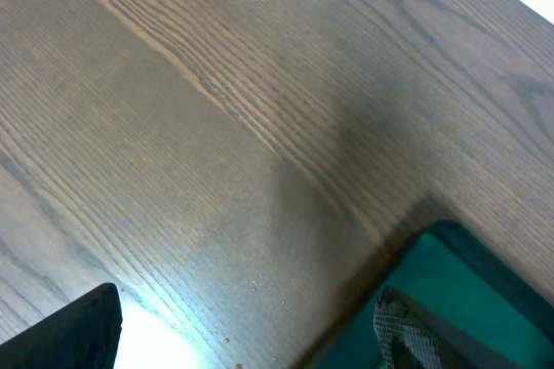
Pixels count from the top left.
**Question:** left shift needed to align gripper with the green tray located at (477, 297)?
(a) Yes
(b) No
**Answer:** b

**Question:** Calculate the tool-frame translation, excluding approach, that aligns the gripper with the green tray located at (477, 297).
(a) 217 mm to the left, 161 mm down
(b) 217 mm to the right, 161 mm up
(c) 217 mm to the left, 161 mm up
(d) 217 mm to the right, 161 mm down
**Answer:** d

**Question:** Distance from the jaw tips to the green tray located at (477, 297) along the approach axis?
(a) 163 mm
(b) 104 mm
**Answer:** a

